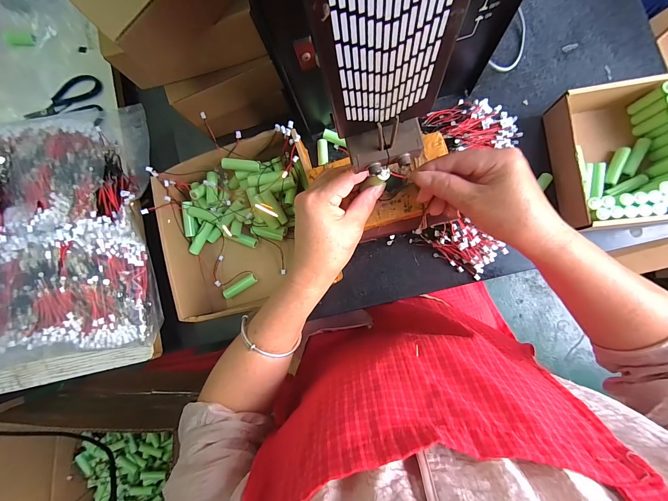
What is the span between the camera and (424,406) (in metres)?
0.219

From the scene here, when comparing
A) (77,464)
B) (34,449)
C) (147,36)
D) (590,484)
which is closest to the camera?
(590,484)

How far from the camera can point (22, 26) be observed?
1.534 ft

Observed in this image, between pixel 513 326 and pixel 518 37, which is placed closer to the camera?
pixel 518 37

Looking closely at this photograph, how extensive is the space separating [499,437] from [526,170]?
19.1 centimetres

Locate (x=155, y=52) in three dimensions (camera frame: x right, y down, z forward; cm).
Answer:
(-15.5, -17.2, 26.2)

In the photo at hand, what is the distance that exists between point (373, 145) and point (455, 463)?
21.9 centimetres

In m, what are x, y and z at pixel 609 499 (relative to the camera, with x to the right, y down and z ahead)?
(0.149, 0.134, 0.163)

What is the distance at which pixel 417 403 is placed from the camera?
0.222 metres

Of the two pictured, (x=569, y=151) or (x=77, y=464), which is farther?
(x=77, y=464)

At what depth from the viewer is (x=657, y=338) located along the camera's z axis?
0.249m

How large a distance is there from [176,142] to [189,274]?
21.7 centimetres

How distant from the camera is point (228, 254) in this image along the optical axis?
435mm

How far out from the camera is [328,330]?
0.461 metres

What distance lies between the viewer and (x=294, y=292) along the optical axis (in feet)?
0.909

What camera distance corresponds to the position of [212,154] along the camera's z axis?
0.414m

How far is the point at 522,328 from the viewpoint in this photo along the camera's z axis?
1076mm

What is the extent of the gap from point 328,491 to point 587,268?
9.74 inches

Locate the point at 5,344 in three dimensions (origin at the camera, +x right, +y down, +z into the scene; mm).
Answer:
(-422, 120, 387)

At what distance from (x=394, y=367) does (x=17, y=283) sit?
45.6 cm

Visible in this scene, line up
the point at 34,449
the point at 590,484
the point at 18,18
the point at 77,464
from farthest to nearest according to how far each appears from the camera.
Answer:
the point at 77,464
the point at 34,449
the point at 18,18
the point at 590,484

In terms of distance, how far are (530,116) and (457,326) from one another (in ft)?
1.025

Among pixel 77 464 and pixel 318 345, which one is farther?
pixel 77 464
